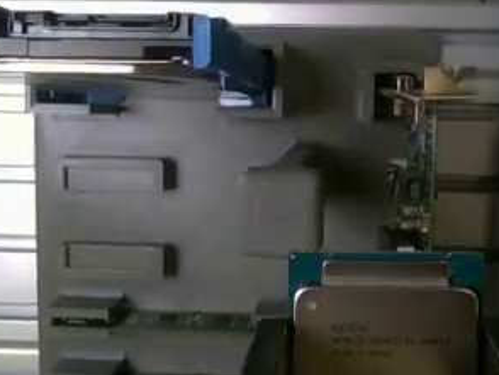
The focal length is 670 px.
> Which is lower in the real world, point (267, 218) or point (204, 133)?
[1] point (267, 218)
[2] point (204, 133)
[2]
